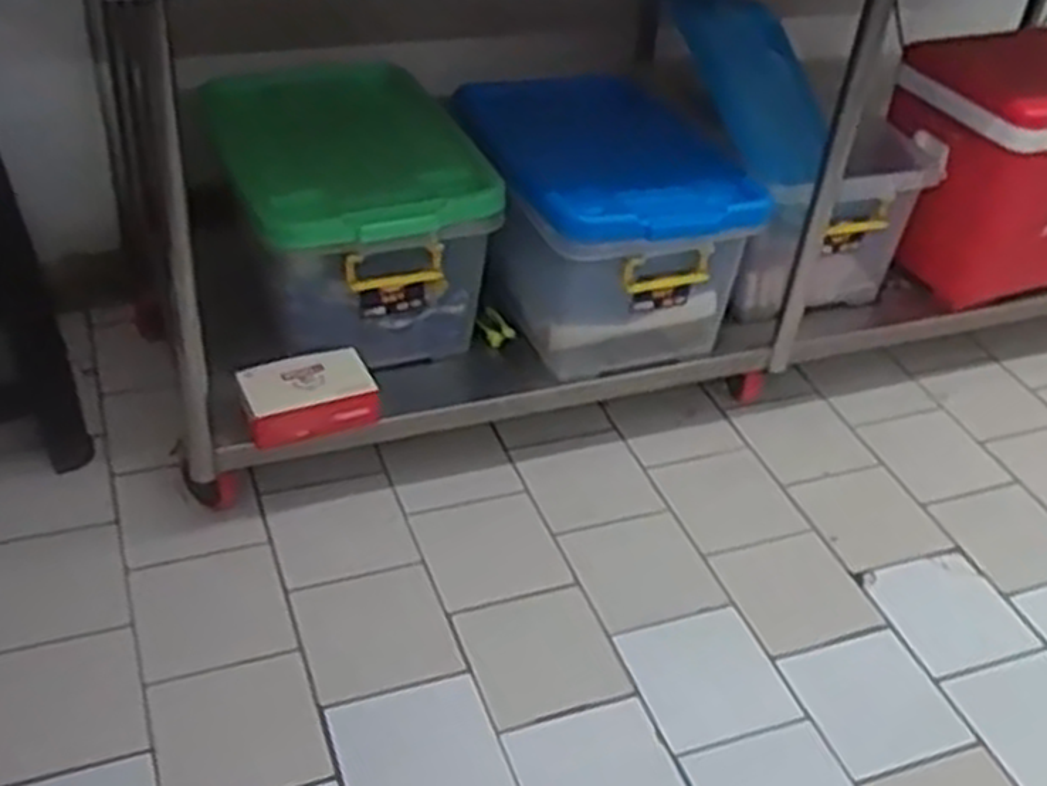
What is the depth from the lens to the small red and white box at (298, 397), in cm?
159.8
